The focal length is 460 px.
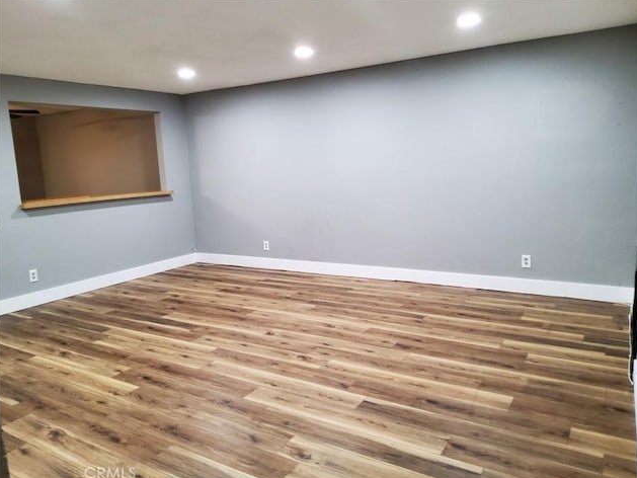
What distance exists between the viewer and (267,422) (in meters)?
2.25

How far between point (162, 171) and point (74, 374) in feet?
11.1

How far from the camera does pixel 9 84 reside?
164 inches

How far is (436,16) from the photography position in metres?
3.05

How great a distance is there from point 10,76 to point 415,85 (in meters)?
3.73

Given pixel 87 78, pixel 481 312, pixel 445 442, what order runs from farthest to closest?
pixel 87 78, pixel 481 312, pixel 445 442

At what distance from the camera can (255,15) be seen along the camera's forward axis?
2.83m

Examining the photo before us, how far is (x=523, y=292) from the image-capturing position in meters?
4.12

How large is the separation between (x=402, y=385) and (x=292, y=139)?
11.0ft

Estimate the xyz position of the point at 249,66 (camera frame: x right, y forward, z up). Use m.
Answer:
(-0.65, 4.29, 1.62)

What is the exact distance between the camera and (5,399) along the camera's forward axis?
2.59m

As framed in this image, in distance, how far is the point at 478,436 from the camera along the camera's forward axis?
2.06 metres

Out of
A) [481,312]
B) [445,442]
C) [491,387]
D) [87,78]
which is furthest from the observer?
[87,78]

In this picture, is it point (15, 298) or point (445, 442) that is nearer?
point (445, 442)

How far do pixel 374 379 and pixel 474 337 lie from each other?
936 millimetres

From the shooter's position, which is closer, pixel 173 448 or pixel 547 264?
pixel 173 448

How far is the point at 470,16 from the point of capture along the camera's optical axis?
10.1 ft

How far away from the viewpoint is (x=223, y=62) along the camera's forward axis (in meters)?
4.07

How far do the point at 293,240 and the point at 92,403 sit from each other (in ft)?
10.3

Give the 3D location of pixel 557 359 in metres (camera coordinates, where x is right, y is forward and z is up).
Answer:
(1.46, 2.80, -0.73)

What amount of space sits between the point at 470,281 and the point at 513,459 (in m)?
2.59

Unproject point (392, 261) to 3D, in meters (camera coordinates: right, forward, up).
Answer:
(0.77, 4.76, -0.24)

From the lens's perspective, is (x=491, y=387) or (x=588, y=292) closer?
(x=491, y=387)
